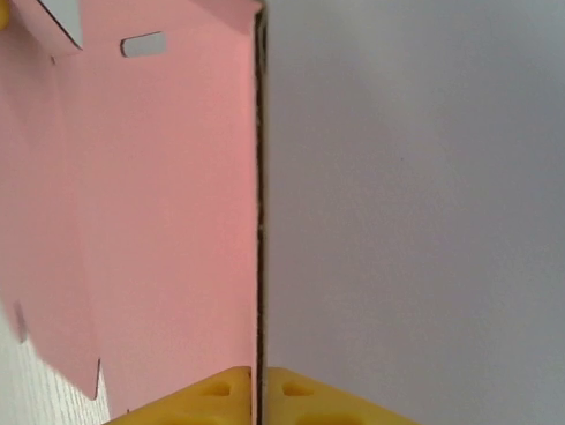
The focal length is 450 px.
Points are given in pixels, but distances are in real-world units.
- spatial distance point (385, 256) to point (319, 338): 7.0cm.
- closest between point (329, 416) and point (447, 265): Point (329, 416).
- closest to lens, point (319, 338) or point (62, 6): Point (319, 338).
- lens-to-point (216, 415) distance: 7.0cm.
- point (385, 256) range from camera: 30.9cm.
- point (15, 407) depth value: 29.2cm.
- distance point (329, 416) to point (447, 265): 25.4cm.
